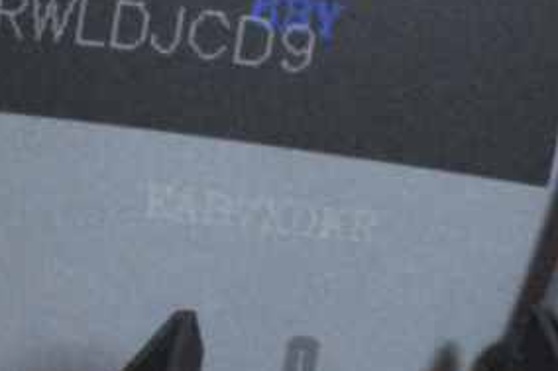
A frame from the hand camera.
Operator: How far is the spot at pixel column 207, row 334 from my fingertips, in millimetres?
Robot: 38 mm in a straight line.
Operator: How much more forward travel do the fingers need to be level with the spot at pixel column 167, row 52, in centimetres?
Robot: Close to 3.1 cm.
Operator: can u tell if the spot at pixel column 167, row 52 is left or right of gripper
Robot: Left, judging by the image.
